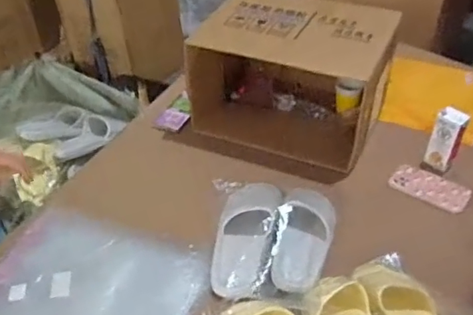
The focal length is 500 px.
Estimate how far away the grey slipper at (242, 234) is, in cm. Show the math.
Edge pixels: (258, 182), (225, 299)
Physical size parallel to the image plane ≈ 23.5 cm
Size in pixels = sqrt((258 - 225)^2 + (299 - 182)^2) = 122 px
Depth = focal length * physical size / size in pixels = 500 * 23.5 / 122 = 96.3 cm
